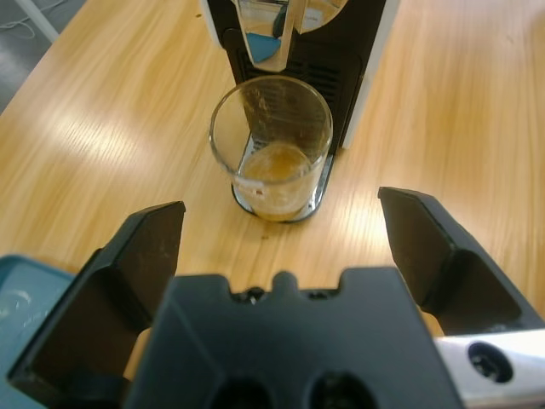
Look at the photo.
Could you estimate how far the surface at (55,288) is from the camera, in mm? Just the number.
231
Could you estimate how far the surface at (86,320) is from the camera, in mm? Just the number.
65
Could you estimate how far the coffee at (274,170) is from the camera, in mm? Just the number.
212
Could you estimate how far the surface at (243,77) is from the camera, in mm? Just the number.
175
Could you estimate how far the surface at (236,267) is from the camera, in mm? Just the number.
232
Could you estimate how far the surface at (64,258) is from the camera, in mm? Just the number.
242
